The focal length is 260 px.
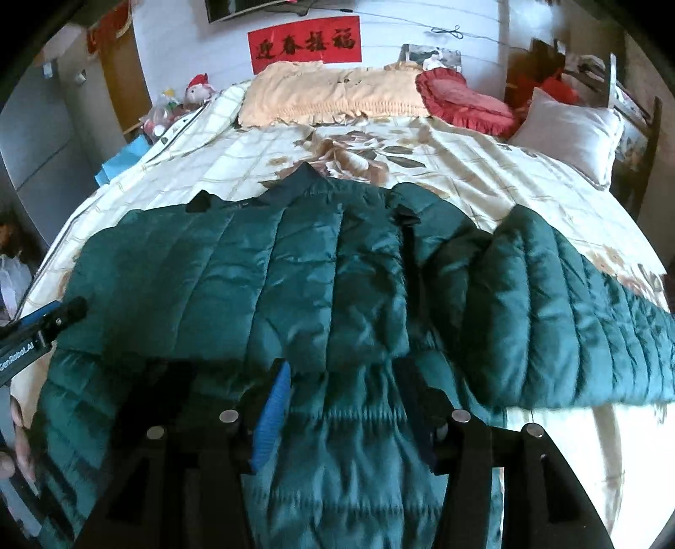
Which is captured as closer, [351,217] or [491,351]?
[491,351]

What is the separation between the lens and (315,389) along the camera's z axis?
141 millimetres

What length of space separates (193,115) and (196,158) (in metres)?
0.474

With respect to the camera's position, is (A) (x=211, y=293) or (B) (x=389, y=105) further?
(B) (x=389, y=105)

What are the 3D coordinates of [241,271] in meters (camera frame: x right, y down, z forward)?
(-0.068, -0.019, 0.168)

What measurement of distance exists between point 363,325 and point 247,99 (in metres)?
0.994

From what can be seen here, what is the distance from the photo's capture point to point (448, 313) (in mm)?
146

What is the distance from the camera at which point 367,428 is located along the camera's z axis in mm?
124

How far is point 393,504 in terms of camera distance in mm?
97

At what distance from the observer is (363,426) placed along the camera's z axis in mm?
125

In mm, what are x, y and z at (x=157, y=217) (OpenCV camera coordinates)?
(-192, -87, 216)

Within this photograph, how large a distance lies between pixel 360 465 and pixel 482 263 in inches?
5.51

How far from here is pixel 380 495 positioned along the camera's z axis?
3.98 inches

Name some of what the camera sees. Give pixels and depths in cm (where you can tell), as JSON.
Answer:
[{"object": "peach ruffled pillow", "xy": [329, 97], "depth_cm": 65.9}, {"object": "red cushion", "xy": [460, 106], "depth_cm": 58.1}, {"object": "white pillow", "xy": [574, 131]}, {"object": "jacket", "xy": [295, 275], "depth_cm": 16.7}]

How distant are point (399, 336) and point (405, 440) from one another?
2.19 inches

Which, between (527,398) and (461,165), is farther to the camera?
(461,165)

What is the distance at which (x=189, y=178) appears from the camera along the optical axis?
409 mm

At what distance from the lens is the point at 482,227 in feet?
0.813
